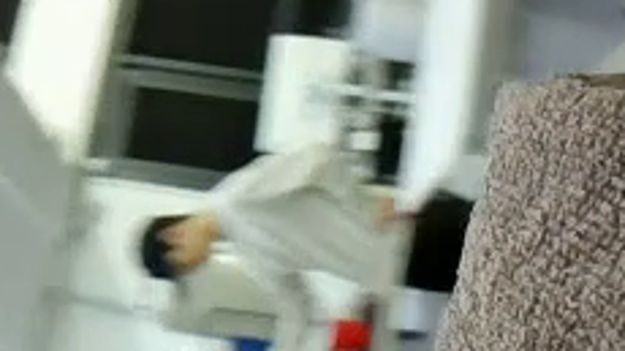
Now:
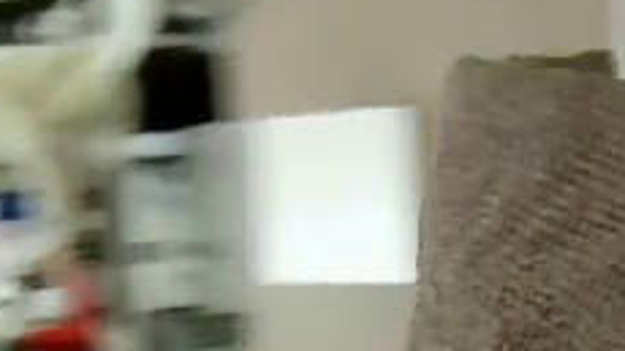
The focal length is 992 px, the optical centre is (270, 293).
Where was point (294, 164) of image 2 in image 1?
hidden
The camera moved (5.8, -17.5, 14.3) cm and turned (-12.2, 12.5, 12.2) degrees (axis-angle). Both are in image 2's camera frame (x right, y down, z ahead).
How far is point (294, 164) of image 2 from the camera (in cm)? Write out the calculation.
Same point in image 1: hidden, so can't triangulate
Estimated depth ≈ 61.4 cm
